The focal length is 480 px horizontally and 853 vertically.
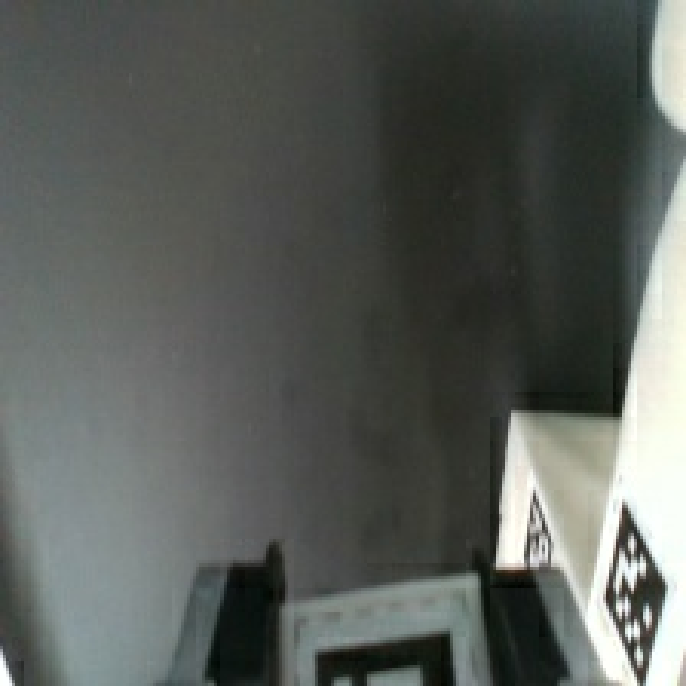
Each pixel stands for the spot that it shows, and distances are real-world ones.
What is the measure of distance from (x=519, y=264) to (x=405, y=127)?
0.057 m

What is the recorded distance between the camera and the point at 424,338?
20.6cm

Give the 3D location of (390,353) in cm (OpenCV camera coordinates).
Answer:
(1.8, 0.4, 20.8)

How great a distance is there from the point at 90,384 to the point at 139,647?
0.085 meters

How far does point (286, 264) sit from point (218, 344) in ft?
0.118

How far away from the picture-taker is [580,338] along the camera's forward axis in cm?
20.6

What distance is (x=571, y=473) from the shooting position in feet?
0.624

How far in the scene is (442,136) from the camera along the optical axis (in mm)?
185

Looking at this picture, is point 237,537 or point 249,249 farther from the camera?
point 237,537

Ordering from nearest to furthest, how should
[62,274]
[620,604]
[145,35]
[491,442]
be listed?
[620,604]
[145,35]
[62,274]
[491,442]

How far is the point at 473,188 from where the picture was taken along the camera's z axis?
0.190 metres

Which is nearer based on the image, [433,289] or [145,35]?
[145,35]

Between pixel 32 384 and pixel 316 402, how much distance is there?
12.2 cm

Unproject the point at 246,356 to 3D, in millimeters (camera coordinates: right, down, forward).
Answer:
(-43, 5, 207)

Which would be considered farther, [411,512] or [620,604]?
[411,512]

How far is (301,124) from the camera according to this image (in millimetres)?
184

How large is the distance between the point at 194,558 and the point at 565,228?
18.5cm

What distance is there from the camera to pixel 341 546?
0.232 meters

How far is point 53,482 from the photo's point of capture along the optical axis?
221 millimetres

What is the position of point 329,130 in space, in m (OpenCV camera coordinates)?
(-0.007, -0.045, 0.184)

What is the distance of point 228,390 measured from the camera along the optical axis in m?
0.211

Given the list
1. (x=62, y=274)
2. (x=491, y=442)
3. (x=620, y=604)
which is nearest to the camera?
(x=620, y=604)

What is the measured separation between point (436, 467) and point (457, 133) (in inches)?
3.37
